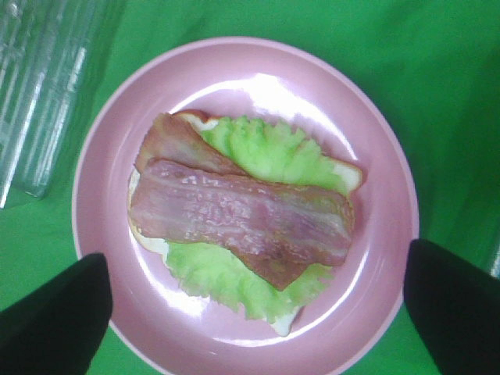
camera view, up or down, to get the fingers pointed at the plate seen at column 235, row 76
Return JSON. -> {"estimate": "up"}
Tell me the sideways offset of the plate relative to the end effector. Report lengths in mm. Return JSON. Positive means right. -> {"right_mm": -6}
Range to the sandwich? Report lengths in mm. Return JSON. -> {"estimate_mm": 222}
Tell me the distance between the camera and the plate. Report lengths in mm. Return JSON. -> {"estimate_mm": 240}
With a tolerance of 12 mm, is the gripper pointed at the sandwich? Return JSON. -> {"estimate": false}
